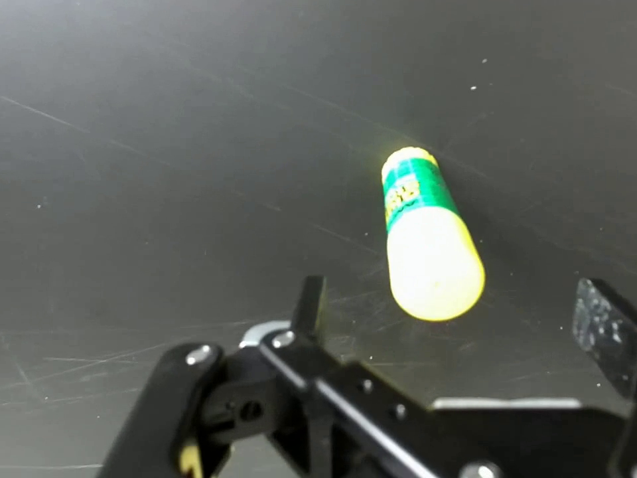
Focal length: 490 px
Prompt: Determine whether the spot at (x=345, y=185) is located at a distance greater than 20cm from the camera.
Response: yes

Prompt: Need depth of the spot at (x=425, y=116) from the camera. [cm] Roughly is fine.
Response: ~24cm

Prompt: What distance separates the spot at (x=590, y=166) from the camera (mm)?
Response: ~243mm

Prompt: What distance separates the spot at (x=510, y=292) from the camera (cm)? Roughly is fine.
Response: ~28cm

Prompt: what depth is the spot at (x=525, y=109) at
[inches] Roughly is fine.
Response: ~9in

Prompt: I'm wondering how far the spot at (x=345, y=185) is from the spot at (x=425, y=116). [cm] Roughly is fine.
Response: ~5cm

